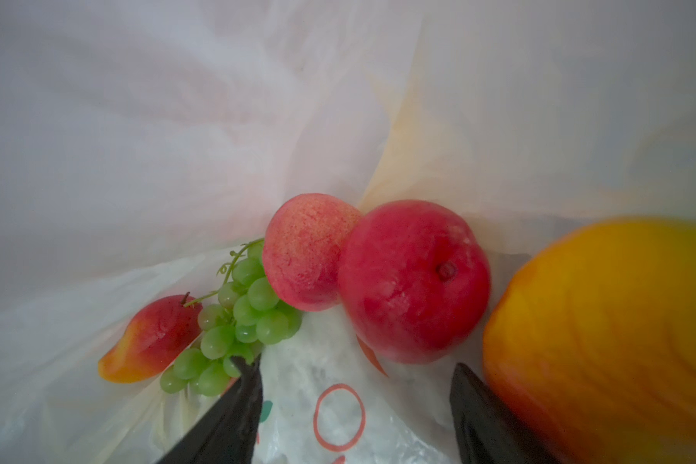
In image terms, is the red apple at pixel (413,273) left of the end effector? No
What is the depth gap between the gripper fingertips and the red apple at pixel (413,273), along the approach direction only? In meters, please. 0.012 m
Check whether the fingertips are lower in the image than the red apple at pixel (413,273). Yes
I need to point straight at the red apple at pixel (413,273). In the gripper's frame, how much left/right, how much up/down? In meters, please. 0.019 m right and 0.035 m up
